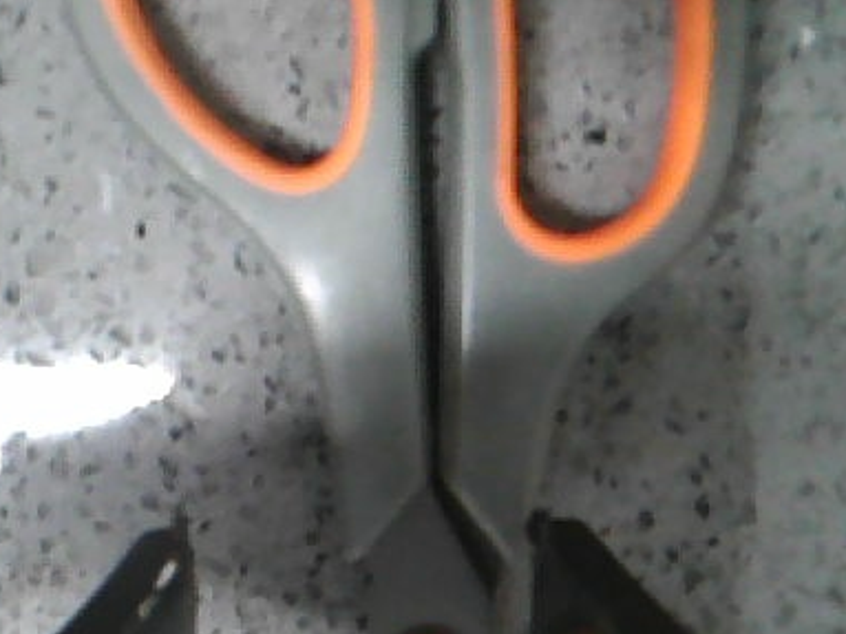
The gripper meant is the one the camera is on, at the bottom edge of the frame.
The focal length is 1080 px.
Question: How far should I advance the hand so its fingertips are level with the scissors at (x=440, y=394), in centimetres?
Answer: 2.4 centimetres

